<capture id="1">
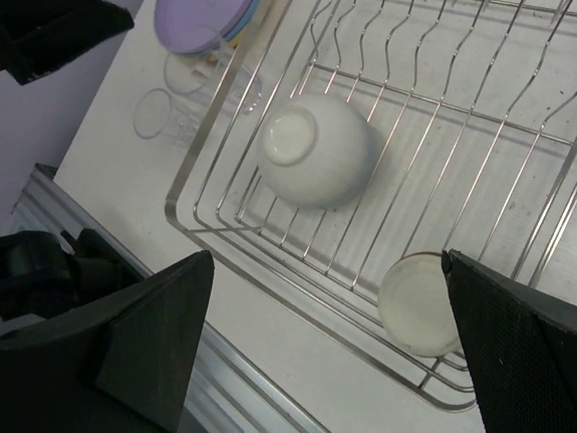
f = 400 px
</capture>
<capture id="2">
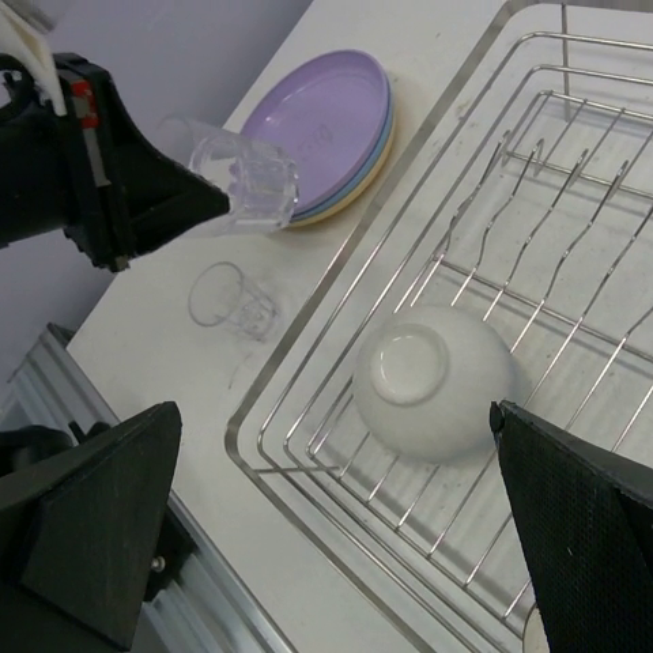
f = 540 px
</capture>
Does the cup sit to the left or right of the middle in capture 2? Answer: left
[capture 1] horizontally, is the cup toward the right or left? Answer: right
